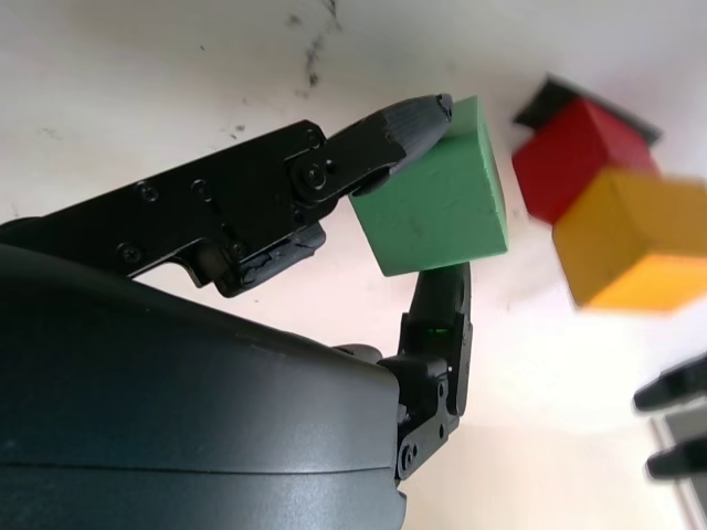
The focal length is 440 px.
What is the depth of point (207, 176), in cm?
8.2
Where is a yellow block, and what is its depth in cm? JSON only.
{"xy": [632, 236], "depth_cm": 16.9}
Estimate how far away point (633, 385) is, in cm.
59.1
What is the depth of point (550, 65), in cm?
20.0
